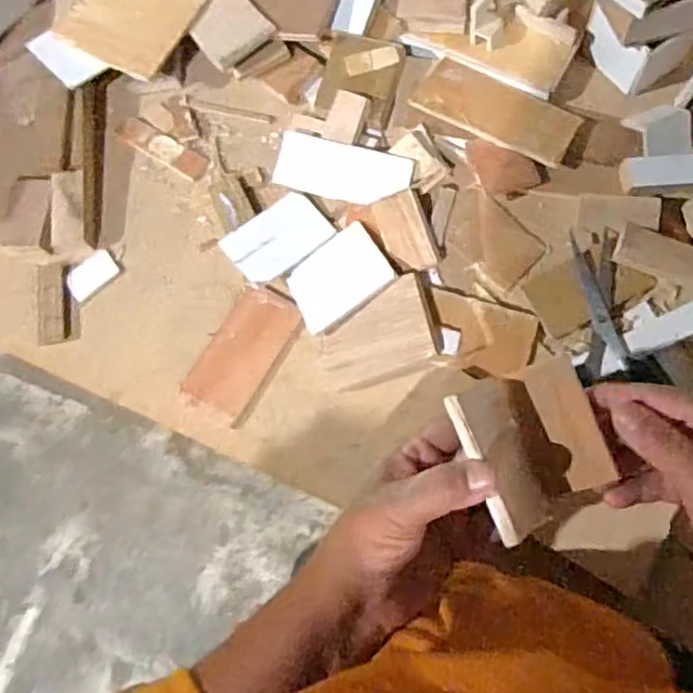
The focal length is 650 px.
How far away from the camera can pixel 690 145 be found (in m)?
0.473

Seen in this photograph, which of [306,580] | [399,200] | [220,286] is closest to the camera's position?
[306,580]

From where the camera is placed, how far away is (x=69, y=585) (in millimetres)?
1373

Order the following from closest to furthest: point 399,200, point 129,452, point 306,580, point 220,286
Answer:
point 306,580
point 399,200
point 220,286
point 129,452

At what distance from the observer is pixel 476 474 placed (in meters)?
0.334

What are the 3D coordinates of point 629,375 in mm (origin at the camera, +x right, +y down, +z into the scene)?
(205, 20, 453)

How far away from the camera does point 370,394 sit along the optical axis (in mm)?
488

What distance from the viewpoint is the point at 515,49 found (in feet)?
1.672

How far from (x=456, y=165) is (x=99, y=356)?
1.041 feet

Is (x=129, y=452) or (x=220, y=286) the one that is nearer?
(x=220, y=286)

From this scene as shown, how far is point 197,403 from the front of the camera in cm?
51.0

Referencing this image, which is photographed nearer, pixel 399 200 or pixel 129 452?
pixel 399 200

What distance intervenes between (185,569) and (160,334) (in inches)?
37.25

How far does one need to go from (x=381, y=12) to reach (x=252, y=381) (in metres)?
0.333

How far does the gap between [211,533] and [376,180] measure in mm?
1015

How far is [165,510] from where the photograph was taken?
1346 millimetres

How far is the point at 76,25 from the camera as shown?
0.541 metres

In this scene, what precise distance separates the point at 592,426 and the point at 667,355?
153mm

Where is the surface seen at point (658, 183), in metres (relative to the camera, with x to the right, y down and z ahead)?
(0.243, -0.126, 0.463)

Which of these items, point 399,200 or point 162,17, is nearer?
point 399,200

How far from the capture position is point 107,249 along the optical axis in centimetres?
55.3

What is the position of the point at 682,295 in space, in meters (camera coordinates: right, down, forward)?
(0.253, -0.038, 0.458)

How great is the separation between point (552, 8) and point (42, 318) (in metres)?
0.471
